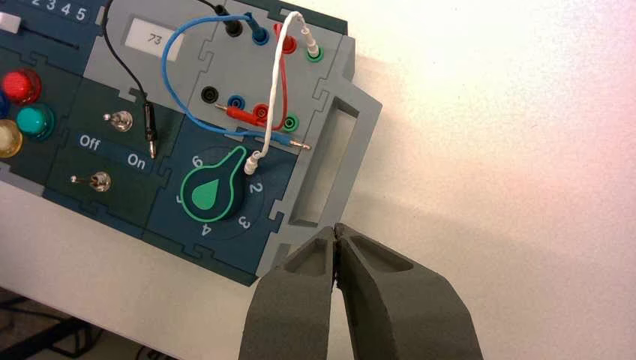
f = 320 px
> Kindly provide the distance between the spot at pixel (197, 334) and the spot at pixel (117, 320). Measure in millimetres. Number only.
97
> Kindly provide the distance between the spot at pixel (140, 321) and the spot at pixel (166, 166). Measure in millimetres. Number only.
209
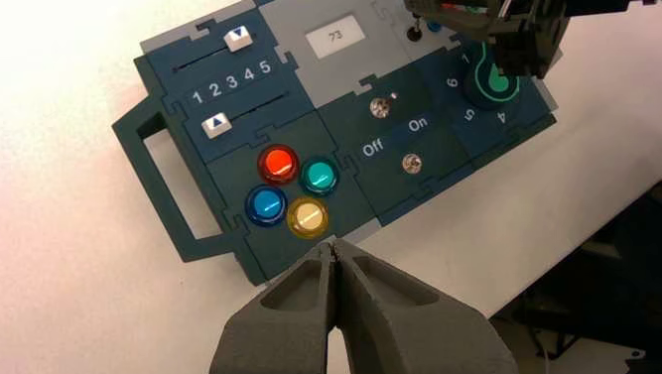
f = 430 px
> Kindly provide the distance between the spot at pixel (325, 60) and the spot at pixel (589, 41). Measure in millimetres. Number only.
377
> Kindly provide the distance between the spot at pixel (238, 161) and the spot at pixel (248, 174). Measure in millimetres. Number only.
13
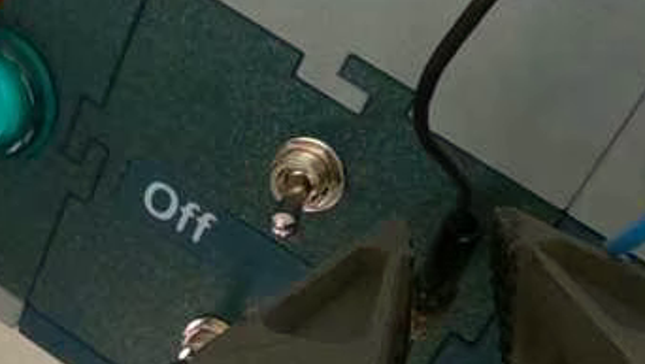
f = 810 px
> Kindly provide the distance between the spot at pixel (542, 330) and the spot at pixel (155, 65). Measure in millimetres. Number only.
107
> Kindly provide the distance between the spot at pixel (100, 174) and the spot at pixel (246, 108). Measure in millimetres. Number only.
43
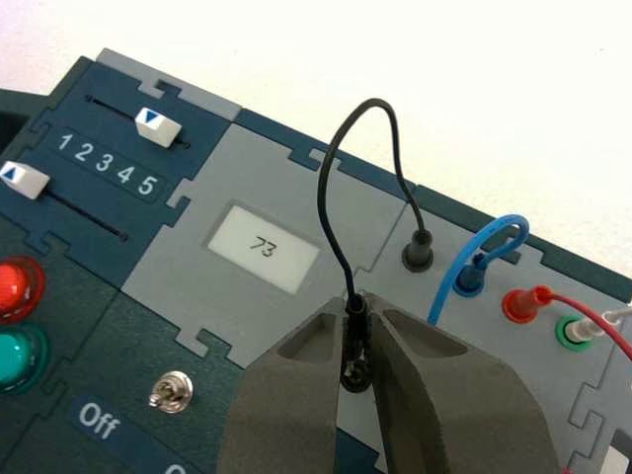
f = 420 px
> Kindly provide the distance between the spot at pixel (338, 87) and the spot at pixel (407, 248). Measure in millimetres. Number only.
183
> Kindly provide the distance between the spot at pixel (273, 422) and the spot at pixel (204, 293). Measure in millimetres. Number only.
132
